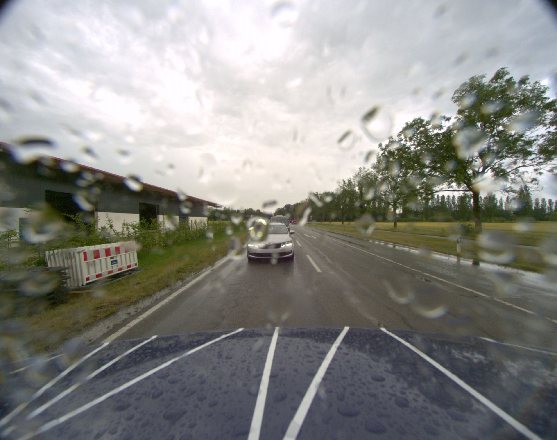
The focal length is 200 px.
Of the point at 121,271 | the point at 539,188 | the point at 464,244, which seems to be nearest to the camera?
the point at 121,271

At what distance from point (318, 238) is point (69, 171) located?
28.7 meters

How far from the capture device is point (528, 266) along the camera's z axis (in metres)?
6.22

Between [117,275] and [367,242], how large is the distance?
38.2 ft

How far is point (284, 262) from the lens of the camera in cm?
742

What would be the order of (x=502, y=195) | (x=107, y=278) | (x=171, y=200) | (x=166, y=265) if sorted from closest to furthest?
(x=107, y=278) < (x=166, y=265) < (x=502, y=195) < (x=171, y=200)

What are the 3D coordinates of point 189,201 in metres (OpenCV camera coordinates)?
(-23.57, -4.79, 54.12)

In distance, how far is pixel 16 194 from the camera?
18.5 meters

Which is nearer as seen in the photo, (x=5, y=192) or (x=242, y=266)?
(x=242, y=266)

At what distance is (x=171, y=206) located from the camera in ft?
149

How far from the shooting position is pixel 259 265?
734cm

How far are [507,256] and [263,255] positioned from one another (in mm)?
10112

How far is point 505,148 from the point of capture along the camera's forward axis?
15.3 metres

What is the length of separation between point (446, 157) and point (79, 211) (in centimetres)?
6632

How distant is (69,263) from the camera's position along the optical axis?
5.34 m

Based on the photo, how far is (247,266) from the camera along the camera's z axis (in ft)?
24.0

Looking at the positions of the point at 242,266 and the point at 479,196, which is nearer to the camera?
the point at 242,266

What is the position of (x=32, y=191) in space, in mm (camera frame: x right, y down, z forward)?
(-23577, -2706, 19673)

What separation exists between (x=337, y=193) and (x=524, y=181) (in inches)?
1597

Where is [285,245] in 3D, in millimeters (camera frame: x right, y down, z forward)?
(257, 928, 7410)

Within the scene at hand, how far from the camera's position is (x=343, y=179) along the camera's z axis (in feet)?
145

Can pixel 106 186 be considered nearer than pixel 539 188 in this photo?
No

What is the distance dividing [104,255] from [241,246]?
709 centimetres
